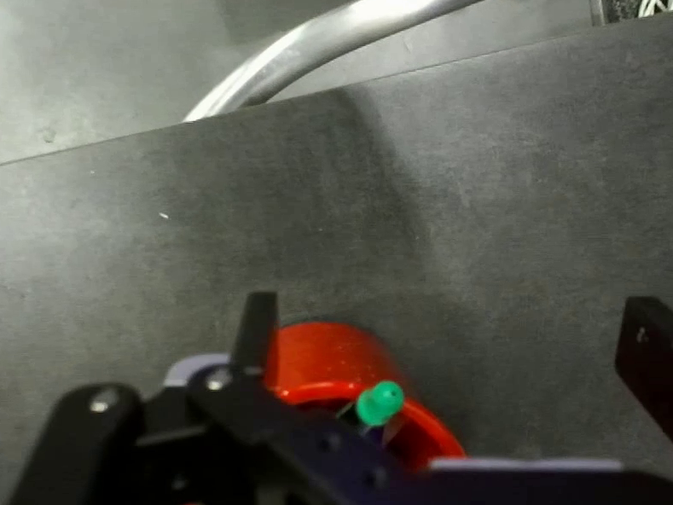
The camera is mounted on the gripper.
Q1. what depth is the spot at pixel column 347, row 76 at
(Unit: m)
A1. about 1.083 m

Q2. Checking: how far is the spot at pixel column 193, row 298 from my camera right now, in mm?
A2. about 262 mm

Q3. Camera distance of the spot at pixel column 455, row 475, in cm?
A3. about 8.7 cm

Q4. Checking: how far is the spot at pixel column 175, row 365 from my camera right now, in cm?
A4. about 26.7 cm

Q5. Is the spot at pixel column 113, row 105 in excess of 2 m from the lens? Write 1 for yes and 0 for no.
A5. 0

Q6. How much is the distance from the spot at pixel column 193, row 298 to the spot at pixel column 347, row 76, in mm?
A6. about 886 mm

